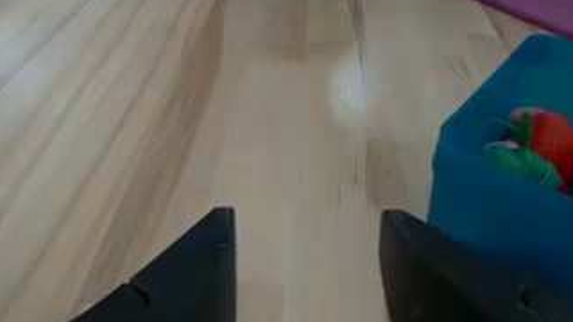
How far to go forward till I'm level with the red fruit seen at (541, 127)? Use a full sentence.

Along the gripper's pointing direction, the red fruit seen at (541, 127) lies ahead of the fingertips by 19.3 centimetres.

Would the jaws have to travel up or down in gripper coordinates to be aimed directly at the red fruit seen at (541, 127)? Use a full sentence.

In the end effector's frame, the vertical direction toward the red fruit seen at (541, 127) is down.

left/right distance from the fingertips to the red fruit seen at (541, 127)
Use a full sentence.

Seen from the wrist camera, the red fruit seen at (541, 127) is offset from the fingertips by 13.9 centimetres to the right.

